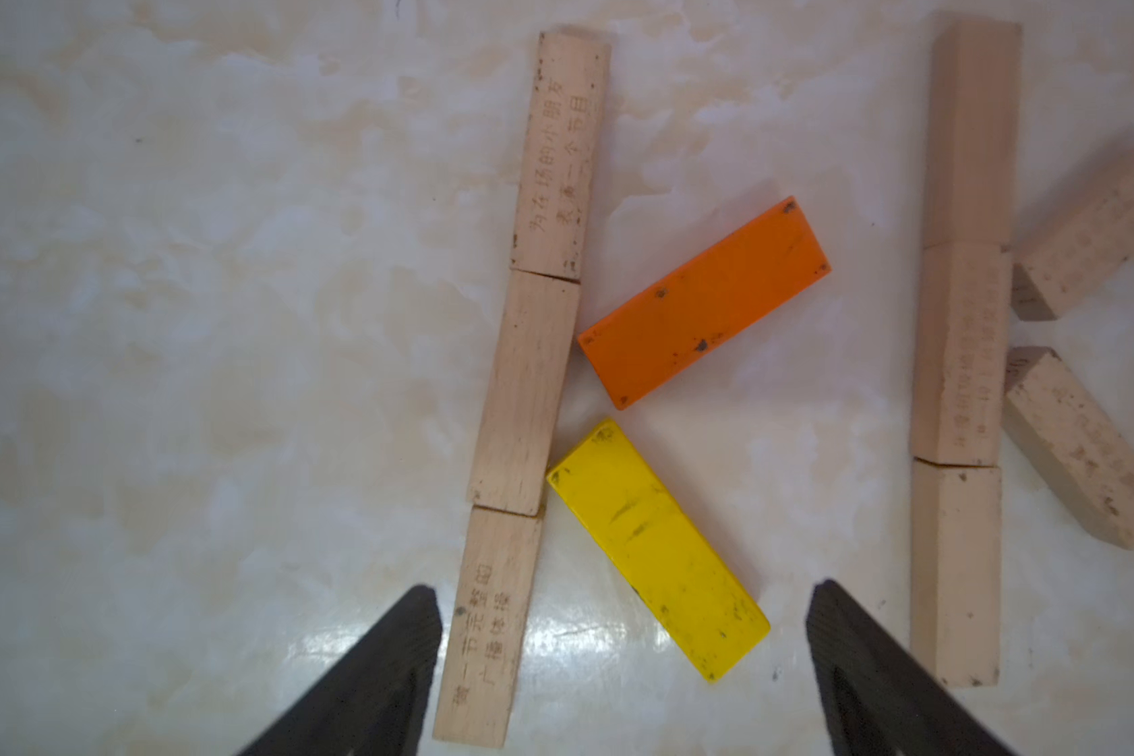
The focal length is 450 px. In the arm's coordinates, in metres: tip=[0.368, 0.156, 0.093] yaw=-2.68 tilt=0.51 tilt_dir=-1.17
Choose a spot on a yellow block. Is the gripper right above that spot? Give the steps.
Yellow block: pixel (605, 481)
Going straight down, the gripper lands at: (612, 520)
Gap right in the picture ≈ -0.003 m
Gap up in the picture ≈ 0.013 m
Picture right, in the arm's axes = (cos(yaw), sin(yaw)) = (cos(-2.68), sin(-2.68)) = (-0.895, -0.445)
Picture up, in the arm's axes = (-sin(yaw), cos(yaw)) = (0.445, -0.895)
Move = gap right × picture right + gap up × picture up = -0.003 × (-0.895, -0.445) + 0.013 × (0.445, -0.895) = (0.008, -0.010) m
New position = tip + move = (0.368, 0.156) + (0.008, -0.010) = (0.376, 0.146) m
Distance to move = √(0.008² + (-0.010)²) = 0.013 m
Lined up (within 0.02 m)? 0.013 < 0.02, so yes
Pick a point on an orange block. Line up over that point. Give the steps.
Orange block: pixel (766, 259)
Going straight down, the gripper lands at: (612, 520)
Gap right in the picture ≈ 0.053 m
Gap up in the picture ≈ 0.085 m
Picture right, in the arm's axes = (cos(yaw), sin(yaw)) = (cos(-2.68), sin(-2.68)) = (-0.895, -0.445)
Picture up, in the arm's axes = (-sin(yaw), cos(yaw)) = (0.445, -0.895)
Move = gap right × picture right + gap up × picture up = 0.053 × (-0.895, -0.445) + 0.085 × (0.445, -0.895) = (-0.010, -0.100) m
New position = tip + move = (0.368, 0.156) + (-0.010, -0.100) = (0.358, 0.056) m
Distance to move = √((-0.010)² + (-0.100)²) = 0.100 m
Lined up to begin with (within 0.02 m)? 0.100 ≥ 0.02, so no
